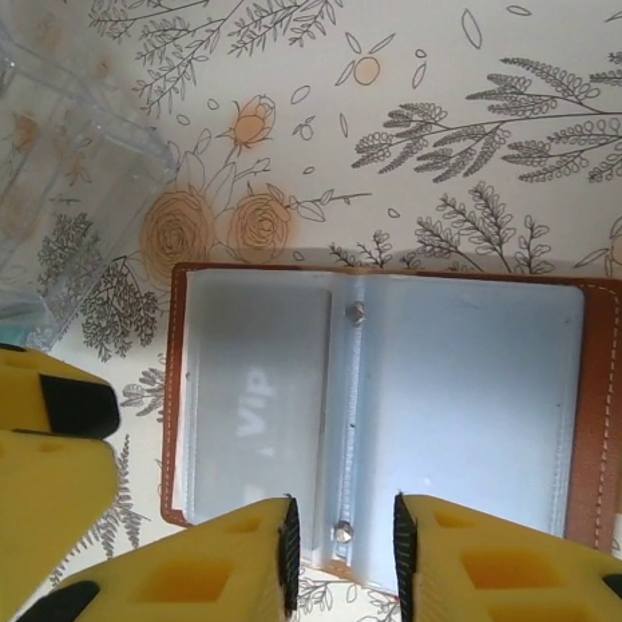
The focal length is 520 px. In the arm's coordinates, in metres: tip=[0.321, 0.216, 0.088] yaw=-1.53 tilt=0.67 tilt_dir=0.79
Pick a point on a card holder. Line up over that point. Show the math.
Card holder: at (341, 388)
Spot straight below the gripper: (451, 449)
Offset right in the picture ≈ -0.035 m
Offset up in the picture ≈ 0.016 m
Picture right, in the arm's axes = (cos(yaw), sin(yaw)) = (cos(-1.53), sin(-1.53)) = (0.041, -0.999)
Picture up, in the arm's axes = (-sin(yaw), cos(yaw)) = (0.999, 0.041)
Move = offset right × picture right + offset up × picture up = -0.035 × (0.041, -0.999) + 0.016 × (0.999, 0.041) = (0.015, 0.036) m
Target = tip + move = (0.321, 0.216) + (0.015, 0.036) = (0.336, 0.252) m
Length of the move = √(0.015² + 0.036²) = 0.039 m
Already lined up (within 0.02 m)? 0.039 ≥ 0.02, so no
